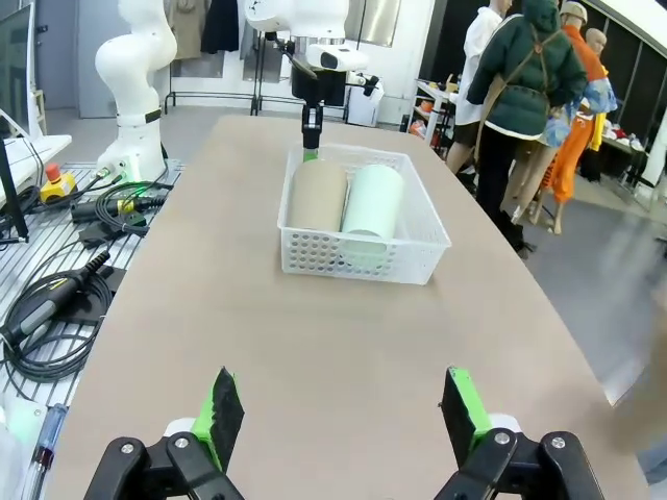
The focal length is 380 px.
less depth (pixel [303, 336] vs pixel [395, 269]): pixel [303, 336]
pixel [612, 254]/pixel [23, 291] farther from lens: pixel [612, 254]
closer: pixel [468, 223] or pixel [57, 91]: pixel [468, 223]
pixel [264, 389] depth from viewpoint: 0.337 m
